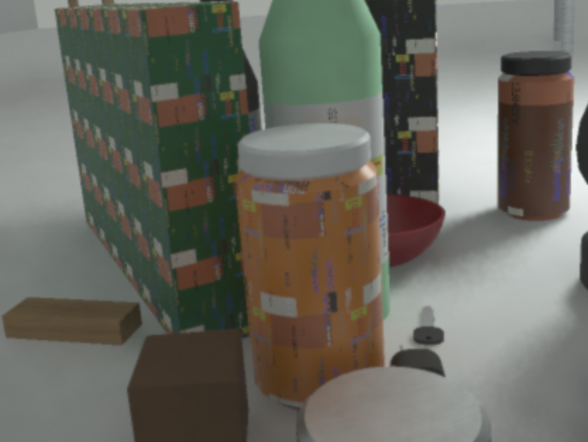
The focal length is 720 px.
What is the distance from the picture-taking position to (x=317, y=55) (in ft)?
1.35

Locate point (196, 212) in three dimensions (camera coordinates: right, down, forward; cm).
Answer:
(-5.9, -0.5, 43.4)

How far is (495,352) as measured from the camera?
43.5cm

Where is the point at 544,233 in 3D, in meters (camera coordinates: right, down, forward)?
(0.212, 0.010, 0.613)

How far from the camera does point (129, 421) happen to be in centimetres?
39.3

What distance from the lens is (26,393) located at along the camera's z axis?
0.43m

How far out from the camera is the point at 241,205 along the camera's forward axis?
1.211 feet

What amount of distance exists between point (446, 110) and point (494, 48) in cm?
91.6

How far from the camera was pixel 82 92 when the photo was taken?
606mm

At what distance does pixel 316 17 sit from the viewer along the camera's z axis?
40.9 cm

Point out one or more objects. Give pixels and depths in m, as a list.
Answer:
- key [427,329]: 0.461 m
- box [162,150]: 0.414 m
- jar [535,134]: 0.613 m

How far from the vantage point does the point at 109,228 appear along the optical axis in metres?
0.61
